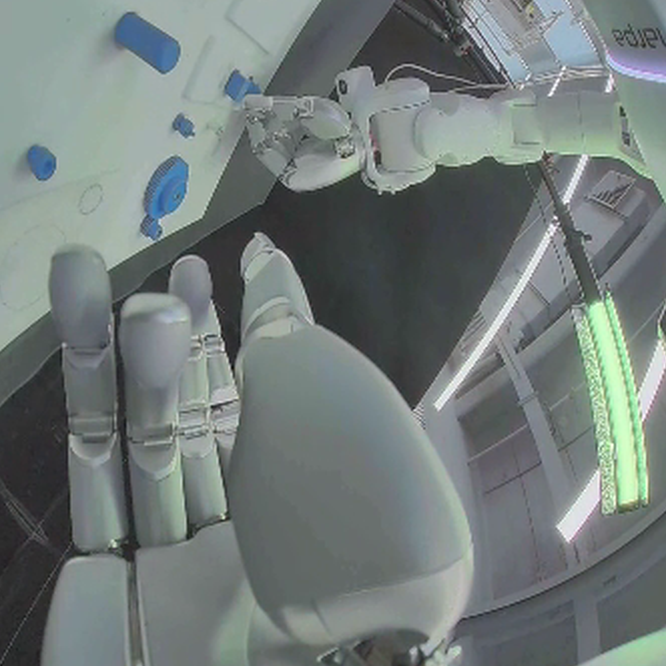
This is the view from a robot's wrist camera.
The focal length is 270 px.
Estimate depth: pixel column 51, row 496.
Close to 41.1 cm.
Which is at less depth: pixel column 215, row 205 or pixel column 85, row 95?
Closer: pixel column 85, row 95
Between pixel column 63, row 143 and pixel column 53, row 546, how far is it?
That's roughly 87.3 cm.
I want to know how far pixel column 396, row 317 is from the camera.
About 113.6 cm.
What's farther from the viewpoint: pixel column 53, row 546 or pixel column 63, row 143?
Looks like pixel column 53, row 546.
